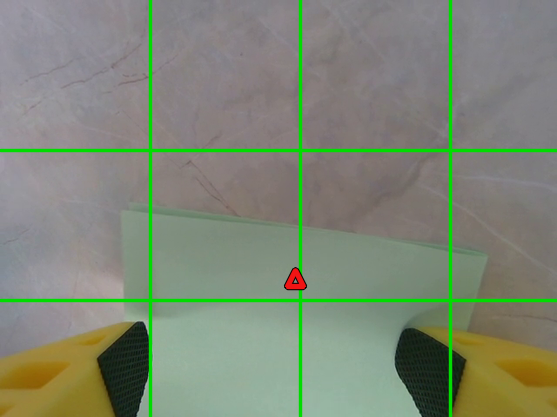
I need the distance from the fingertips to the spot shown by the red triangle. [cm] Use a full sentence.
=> The spot shown by the red triangle is 1.7 cm away.
